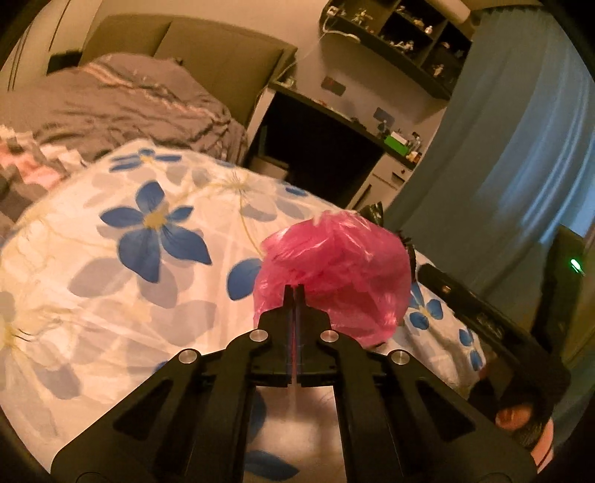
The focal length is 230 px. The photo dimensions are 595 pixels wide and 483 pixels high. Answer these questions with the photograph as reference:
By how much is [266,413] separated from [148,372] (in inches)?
2.65

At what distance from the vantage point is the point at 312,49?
1183 mm

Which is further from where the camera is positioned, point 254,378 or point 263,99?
point 263,99

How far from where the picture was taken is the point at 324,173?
1416 mm

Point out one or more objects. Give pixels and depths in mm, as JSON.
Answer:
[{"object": "pink bag", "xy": [335, 275], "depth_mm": 124}]

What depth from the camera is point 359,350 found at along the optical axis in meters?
0.069

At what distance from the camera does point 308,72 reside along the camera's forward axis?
4.259ft

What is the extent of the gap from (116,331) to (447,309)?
15.75 inches

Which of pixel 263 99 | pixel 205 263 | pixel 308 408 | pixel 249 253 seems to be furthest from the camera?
pixel 263 99

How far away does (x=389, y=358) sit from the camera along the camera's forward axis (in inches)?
2.59

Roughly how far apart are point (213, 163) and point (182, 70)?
3.885 feet

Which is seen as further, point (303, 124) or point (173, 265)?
point (303, 124)

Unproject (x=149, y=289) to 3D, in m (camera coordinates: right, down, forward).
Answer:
(-0.094, 0.034, 0.122)

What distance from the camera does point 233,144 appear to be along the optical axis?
3.250 feet

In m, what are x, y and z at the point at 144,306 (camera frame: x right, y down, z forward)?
(-0.092, 0.043, 0.112)

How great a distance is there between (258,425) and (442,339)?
0.249 metres

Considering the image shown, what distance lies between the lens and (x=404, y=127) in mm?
1513

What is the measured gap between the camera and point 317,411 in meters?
0.108
